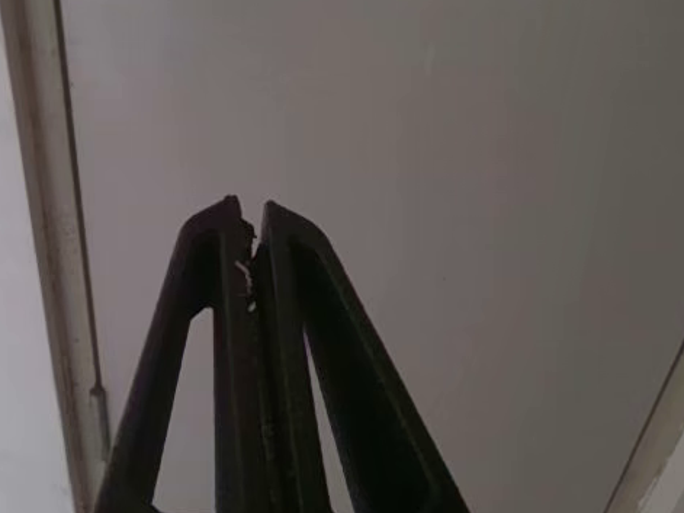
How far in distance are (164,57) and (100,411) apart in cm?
39.3

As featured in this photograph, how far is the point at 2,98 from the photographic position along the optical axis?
0.663 meters

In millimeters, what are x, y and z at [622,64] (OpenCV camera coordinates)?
(180, -127, 680)

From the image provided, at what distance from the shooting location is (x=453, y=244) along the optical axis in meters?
0.781

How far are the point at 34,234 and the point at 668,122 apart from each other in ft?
1.558

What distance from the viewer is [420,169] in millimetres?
736

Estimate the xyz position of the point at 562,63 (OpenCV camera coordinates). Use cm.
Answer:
(14.3, -12.9, 67.9)

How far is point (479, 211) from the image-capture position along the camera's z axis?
0.760m

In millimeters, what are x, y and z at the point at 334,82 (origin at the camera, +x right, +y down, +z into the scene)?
(-8, -123, 688)

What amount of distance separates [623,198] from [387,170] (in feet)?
0.567

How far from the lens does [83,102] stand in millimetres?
699

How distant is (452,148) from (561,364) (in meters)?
0.244

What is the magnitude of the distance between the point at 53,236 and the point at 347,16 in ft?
1.006

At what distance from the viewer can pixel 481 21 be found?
66.0 cm

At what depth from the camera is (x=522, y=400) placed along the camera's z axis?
895mm

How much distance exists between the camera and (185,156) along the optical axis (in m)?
0.729

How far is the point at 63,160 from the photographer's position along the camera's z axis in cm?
73.2

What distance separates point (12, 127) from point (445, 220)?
33.8 cm
